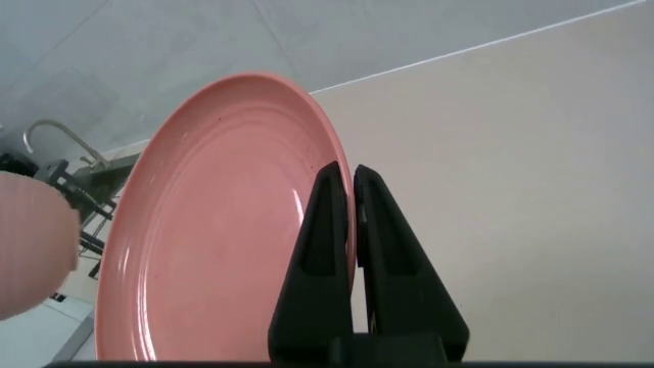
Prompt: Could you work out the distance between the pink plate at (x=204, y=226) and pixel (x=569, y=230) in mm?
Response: 310 millimeters

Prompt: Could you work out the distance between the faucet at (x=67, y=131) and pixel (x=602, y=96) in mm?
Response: 1492 millimeters

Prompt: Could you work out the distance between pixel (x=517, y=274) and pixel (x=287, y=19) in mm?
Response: 609 millimeters

